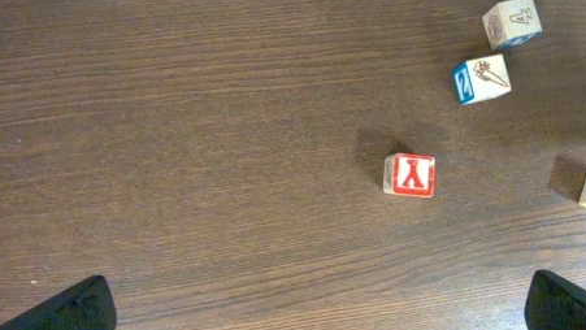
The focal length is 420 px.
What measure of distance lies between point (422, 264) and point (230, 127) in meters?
0.188

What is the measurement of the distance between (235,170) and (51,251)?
0.495ft

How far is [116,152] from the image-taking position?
339mm

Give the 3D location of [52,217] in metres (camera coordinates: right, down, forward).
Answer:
(-0.183, 0.040, 0.336)

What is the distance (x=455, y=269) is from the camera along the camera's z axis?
1.096 feet

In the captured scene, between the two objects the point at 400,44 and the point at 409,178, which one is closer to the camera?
the point at 409,178

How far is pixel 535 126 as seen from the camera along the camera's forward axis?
0.340 meters

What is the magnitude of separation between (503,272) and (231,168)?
23.5 cm

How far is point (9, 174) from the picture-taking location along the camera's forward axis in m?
0.338

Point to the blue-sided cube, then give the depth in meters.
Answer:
(481, 78), 0.311 meters

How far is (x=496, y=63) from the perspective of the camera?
0.311 meters

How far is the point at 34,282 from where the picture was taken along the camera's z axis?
1.094 ft

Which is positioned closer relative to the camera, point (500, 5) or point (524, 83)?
point (500, 5)

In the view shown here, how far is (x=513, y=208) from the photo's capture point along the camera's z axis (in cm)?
33.6

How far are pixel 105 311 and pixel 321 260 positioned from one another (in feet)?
0.822

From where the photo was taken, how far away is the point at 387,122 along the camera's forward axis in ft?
1.116

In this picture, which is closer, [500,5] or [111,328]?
[111,328]

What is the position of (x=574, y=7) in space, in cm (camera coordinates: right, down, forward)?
(24.8, -13.9, 34.6)
